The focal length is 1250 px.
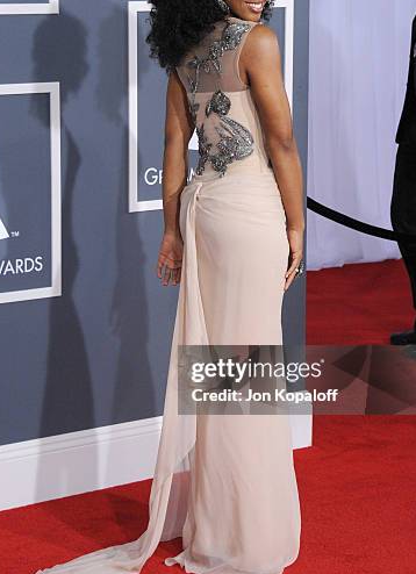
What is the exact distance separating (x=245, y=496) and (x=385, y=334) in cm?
308

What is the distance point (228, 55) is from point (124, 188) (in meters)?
0.96

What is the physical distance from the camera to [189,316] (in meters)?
3.32

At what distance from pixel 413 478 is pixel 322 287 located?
320 centimetres

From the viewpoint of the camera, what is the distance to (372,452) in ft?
14.8

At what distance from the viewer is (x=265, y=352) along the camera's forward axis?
334 centimetres

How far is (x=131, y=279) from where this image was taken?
13.4ft

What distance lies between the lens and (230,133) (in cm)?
321

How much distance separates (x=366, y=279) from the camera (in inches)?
301

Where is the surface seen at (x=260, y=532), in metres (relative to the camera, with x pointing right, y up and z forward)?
(0.14, -0.66, 3.36)

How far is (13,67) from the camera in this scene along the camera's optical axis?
3.71m

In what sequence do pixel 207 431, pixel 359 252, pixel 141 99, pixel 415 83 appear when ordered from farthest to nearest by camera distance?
pixel 359 252 > pixel 415 83 > pixel 141 99 > pixel 207 431

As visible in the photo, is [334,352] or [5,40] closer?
[5,40]

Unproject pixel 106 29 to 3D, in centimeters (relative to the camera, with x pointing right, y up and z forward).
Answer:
(-32, 80, 387)

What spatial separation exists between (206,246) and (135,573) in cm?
91

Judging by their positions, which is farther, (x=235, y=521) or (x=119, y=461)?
(x=119, y=461)

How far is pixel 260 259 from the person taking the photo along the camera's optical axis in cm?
324

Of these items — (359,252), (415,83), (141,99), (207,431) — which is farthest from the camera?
(359,252)

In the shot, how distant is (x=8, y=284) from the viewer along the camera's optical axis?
3.82m

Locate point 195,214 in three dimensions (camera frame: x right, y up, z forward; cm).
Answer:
(-3, 19, 328)

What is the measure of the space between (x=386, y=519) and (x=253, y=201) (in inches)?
47.2

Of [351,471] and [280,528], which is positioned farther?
[351,471]

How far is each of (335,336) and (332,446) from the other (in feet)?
5.56
